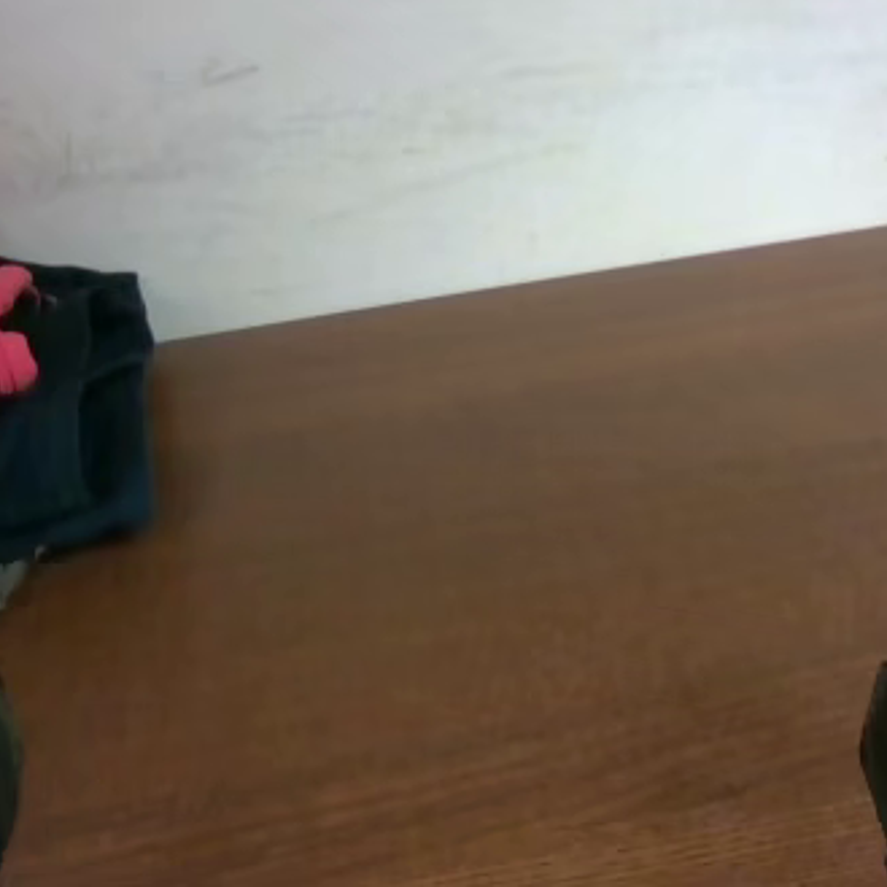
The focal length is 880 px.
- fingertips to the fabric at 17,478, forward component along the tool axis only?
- 25.2 centimetres
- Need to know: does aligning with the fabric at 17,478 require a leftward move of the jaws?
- yes
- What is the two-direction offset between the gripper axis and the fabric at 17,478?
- left by 18.6 centimetres, down by 12.2 centimetres
